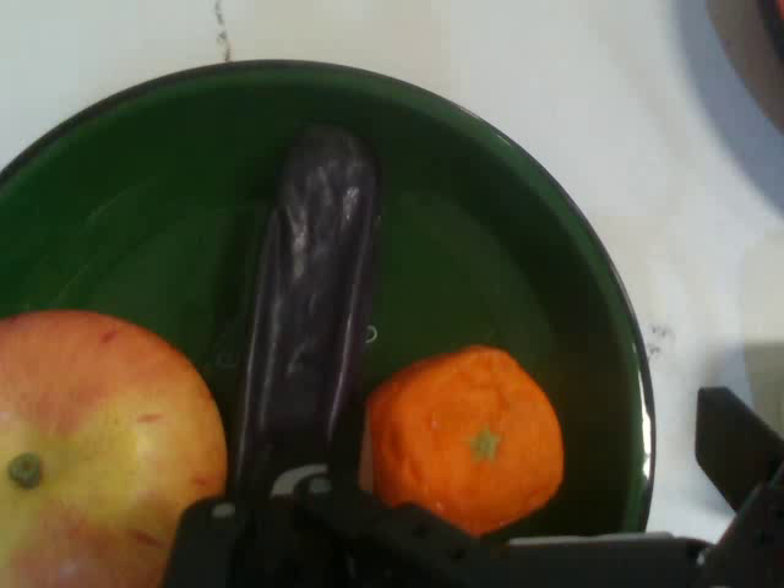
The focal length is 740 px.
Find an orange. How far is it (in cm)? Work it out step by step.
Position in the image: (466, 437)
Endpoints: (373, 471), (556, 417)
Apparent span = √((556 - 373)² + (471 - 417)²) = 191 px
Physical span ≈ 5.3 cm
Distance = focal length × physical span / apparent span = 740 × 5.3 / 191 = 20.5 cm
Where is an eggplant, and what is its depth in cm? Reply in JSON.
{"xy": [306, 306], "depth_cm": 21.5}
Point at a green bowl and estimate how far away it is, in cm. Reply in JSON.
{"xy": [515, 245], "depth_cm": 25.1}
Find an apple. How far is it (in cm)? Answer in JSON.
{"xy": [98, 441], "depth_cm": 16.7}
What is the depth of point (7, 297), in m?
0.23
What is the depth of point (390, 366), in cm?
24.9
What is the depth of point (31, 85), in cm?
25.9
